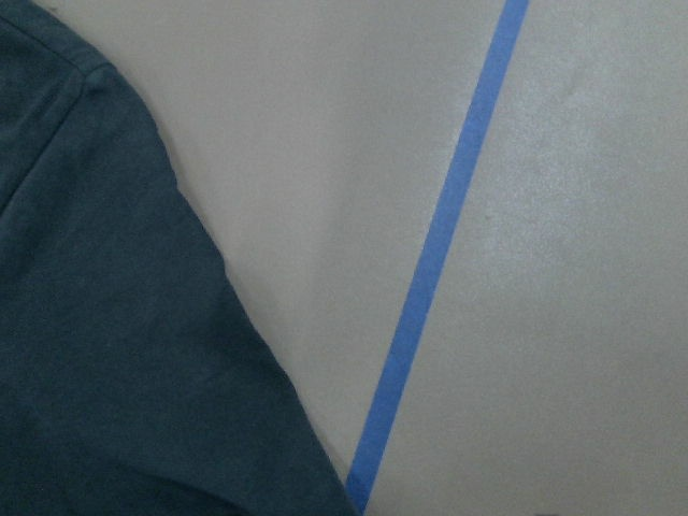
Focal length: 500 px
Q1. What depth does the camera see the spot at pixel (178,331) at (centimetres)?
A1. Approximately 20.3 centimeters

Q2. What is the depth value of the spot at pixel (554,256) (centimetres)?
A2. Approximately 19.7 centimeters

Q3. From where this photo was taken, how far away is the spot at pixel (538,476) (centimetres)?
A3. Approximately 18.0 centimeters

